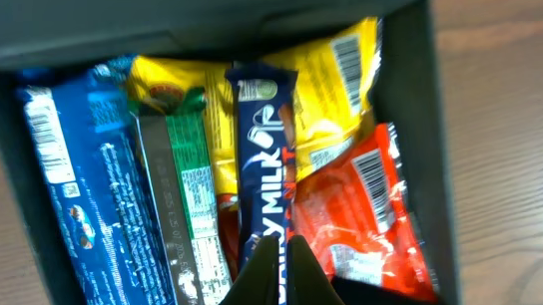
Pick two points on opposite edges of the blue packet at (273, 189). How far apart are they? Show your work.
Physical size: about 2.8 cm
Edges: (239, 189), (294, 189)
Size in pixels = 294 - 239 = 55 px
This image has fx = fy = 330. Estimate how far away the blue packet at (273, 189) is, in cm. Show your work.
Depth = focal length * physical size / size in pixels = 330 * 2.8 / 55 = 16.8 cm
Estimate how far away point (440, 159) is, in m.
0.158
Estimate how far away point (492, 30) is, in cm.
23.4
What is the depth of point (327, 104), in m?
0.178
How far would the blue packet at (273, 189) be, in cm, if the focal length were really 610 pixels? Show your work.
Depth = focal length * physical size / size in pixels = 610 * 2.8 / 55 = 31.1 cm
